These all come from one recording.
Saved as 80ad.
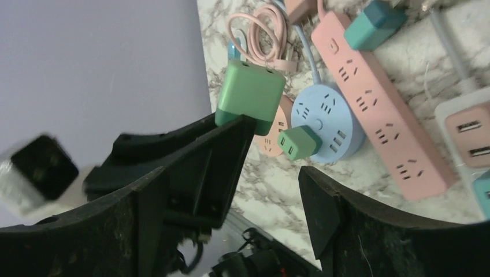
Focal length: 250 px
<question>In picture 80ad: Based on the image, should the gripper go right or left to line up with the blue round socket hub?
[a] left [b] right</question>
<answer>b</answer>
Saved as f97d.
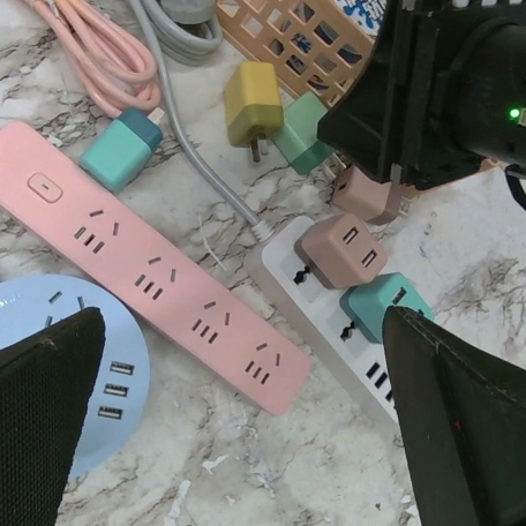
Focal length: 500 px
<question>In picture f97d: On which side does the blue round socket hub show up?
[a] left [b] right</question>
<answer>a</answer>
